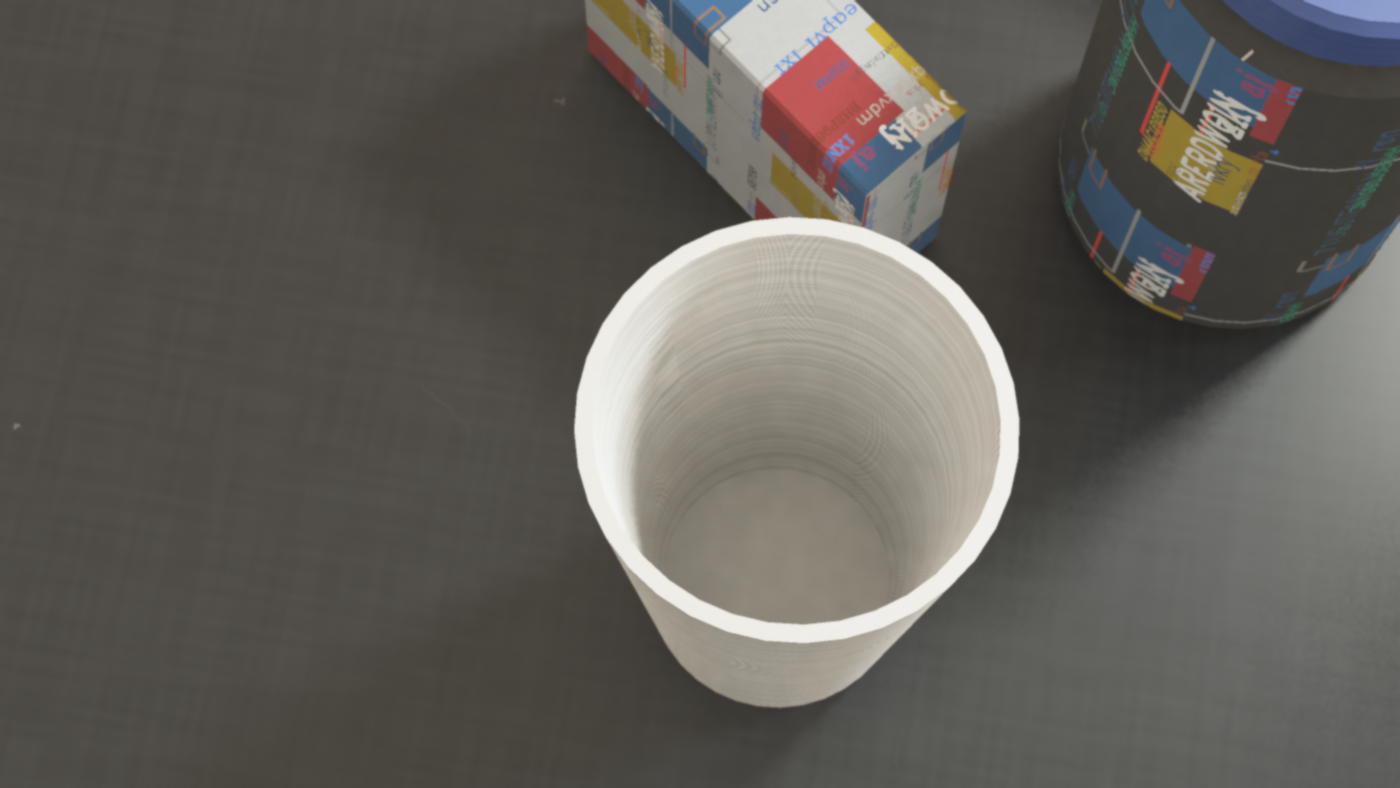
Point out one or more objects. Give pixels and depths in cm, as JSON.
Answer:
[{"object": "cup", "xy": [794, 450], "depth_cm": 57.1}]

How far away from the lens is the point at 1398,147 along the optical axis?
49.9 cm

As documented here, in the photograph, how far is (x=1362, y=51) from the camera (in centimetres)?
46.3

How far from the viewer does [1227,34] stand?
475mm

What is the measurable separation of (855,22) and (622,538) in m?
0.13

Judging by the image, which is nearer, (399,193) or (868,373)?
(868,373)

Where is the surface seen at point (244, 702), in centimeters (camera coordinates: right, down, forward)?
(-9.4, 6.4, 57.0)

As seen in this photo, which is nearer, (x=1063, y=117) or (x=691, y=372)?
(x=691, y=372)

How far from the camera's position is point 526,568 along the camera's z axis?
579mm

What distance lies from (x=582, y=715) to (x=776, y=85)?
136mm

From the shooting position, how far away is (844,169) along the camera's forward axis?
531mm

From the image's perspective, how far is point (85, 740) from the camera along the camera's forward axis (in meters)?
0.57

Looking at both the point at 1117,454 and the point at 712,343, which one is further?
the point at 1117,454

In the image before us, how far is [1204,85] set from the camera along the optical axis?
49.3 centimetres

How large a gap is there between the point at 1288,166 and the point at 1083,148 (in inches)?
2.76

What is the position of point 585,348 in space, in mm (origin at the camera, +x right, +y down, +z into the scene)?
(-25, -10, 594)

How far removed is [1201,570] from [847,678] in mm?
86

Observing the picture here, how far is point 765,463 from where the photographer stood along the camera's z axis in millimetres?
578
